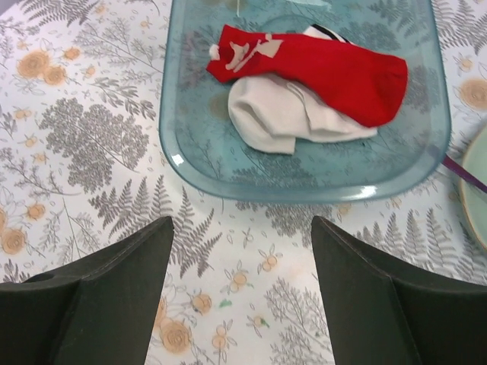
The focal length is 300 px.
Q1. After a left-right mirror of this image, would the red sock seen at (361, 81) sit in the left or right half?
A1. left

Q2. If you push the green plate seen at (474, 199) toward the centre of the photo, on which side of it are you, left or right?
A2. right

